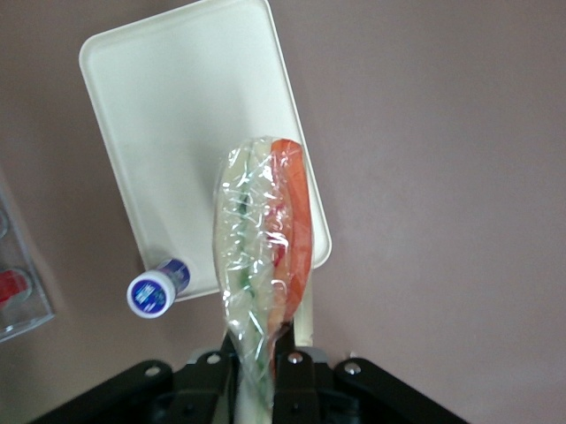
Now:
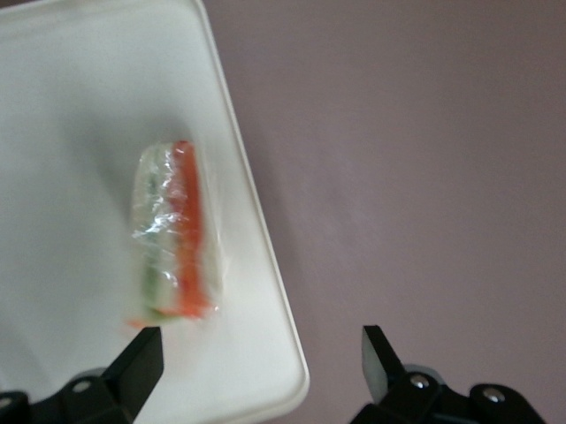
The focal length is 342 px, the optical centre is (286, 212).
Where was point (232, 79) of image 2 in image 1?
[283, 45]
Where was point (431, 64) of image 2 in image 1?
[411, 29]
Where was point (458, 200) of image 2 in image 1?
[434, 121]
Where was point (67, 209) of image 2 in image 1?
[186, 127]
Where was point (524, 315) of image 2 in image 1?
[488, 206]
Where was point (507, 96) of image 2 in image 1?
[467, 48]
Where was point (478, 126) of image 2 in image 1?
[447, 70]
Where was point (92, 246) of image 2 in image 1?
[199, 149]
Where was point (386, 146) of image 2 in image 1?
[381, 84]
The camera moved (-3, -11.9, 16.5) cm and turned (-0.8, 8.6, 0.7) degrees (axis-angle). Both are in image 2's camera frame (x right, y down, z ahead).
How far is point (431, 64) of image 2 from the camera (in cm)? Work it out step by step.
In image 1: (411, 29)
Lens distortion: small
With the camera's turn undone = (411, 29) rotated by (0.8, -8.6, -0.7) degrees = (354, 29)
Disparity in x = 354 − 431 = -77 px
Pixels from centre = 354 − 286 = 68 px
Depth = (focal length × move right − pixels from centre × move ahead) ÷ disparity = (342 × (-3) − 68 × 16.5) ÷ (-77) = (-1026 − 1122) ÷ (-77) = -2148 ÷ (-77) = 27.9 cm
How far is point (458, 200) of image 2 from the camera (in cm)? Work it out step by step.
In image 1: (434, 121)
Lens distortion: small
With the camera's turn undone = (434, 121) rotated by (0.8, -8.6, -0.7) degrees = (376, 119)
Disparity in x = 376 − 458 = -82 px
Pixels from centre = 376 − 286 = 90 px
Depth = (focal length × move right − pixels from centre × move ahead) ÷ disparity = (342 × (-3) − 90 × 16.5) ÷ (-82) = (-1026 − 1485) ÷ (-82) = -2511 ÷ (-82) = 30.6 cm
